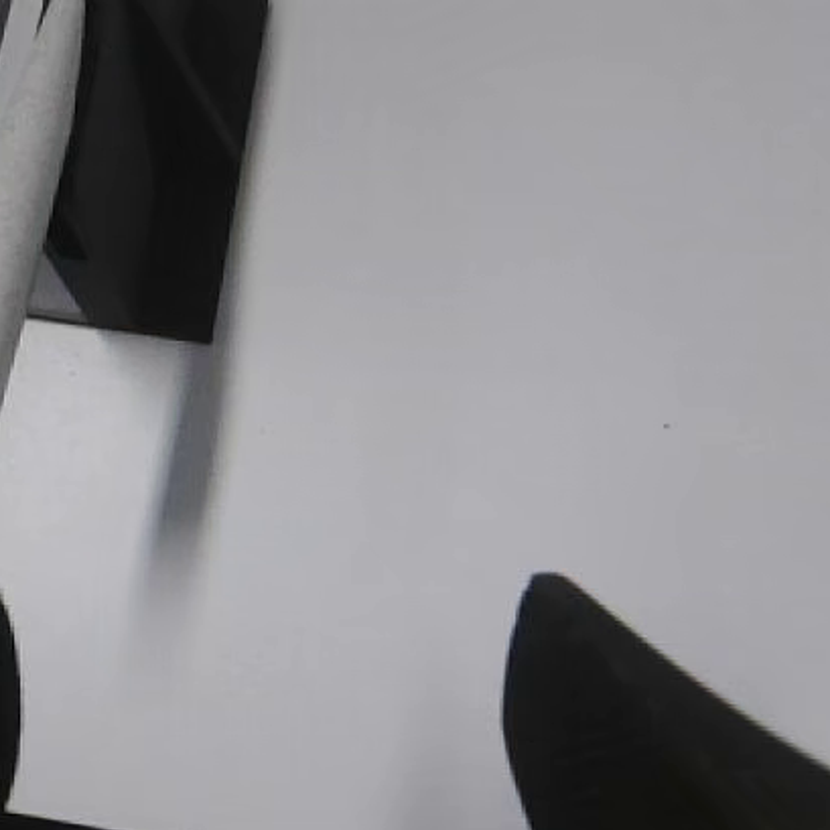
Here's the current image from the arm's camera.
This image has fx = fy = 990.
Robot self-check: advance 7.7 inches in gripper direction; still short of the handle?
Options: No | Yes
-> No
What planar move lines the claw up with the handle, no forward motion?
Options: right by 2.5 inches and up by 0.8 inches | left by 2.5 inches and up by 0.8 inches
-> left by 2.5 inches and up by 0.8 inches
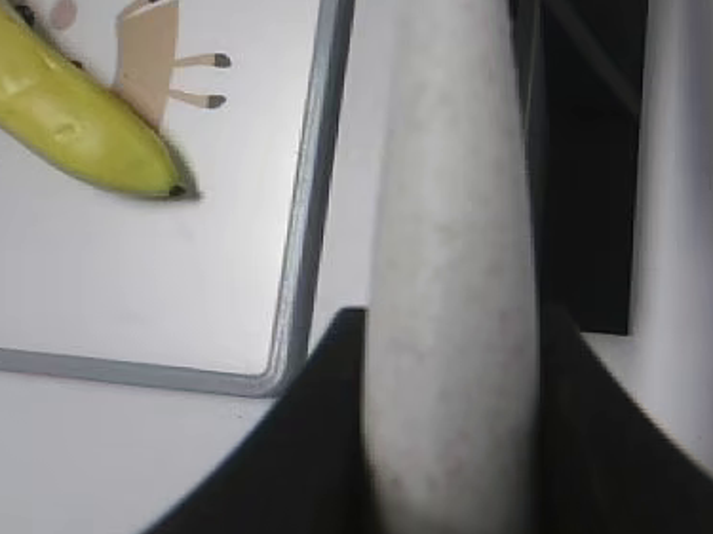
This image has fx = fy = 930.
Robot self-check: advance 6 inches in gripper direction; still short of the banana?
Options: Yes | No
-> Yes
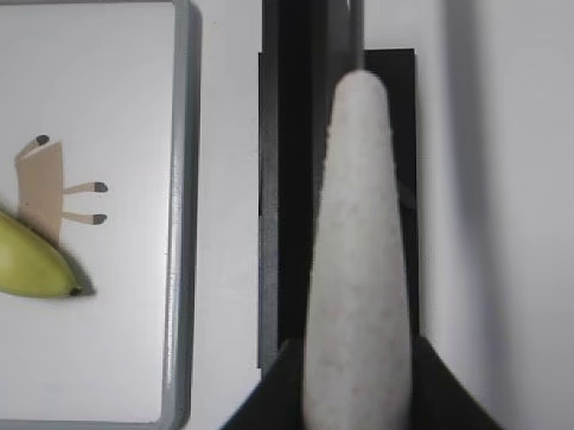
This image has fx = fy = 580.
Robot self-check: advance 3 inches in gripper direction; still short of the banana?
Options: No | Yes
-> Yes
